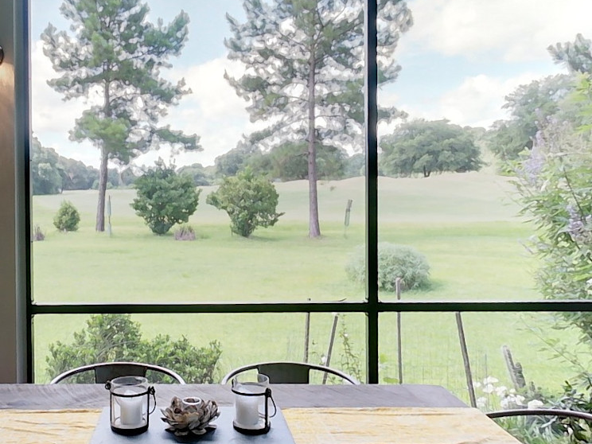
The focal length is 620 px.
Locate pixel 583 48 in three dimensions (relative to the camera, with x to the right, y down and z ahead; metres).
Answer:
(1.39, -0.88, 3.41)

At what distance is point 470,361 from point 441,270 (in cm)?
49

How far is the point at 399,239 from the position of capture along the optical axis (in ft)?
10.8

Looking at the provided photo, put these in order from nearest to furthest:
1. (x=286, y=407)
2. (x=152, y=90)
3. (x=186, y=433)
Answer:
(x=186, y=433)
(x=286, y=407)
(x=152, y=90)

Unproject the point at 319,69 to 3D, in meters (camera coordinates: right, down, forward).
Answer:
(0.09, -0.78, 3.18)

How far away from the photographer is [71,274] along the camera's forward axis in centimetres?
301

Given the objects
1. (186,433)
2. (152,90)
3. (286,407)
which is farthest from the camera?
(152,90)

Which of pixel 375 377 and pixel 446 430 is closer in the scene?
pixel 446 430

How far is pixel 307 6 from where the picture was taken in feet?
10.4

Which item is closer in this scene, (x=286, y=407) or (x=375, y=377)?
(x=286, y=407)

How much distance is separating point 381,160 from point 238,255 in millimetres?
863

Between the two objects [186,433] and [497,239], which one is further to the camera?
[497,239]

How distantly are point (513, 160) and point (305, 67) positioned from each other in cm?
115

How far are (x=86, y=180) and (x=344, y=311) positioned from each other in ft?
4.82

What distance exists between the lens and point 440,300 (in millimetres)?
3362

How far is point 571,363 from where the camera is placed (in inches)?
139

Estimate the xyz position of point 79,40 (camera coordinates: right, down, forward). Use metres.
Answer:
(-1.11, -0.93, 2.96)

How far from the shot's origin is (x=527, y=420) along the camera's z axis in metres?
3.49

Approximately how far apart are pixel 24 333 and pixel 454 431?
78.9 inches

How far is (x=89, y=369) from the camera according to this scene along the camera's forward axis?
2.50m

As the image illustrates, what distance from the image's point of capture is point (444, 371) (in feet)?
11.2

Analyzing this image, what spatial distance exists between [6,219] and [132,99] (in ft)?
2.88

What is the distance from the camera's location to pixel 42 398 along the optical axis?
2087mm
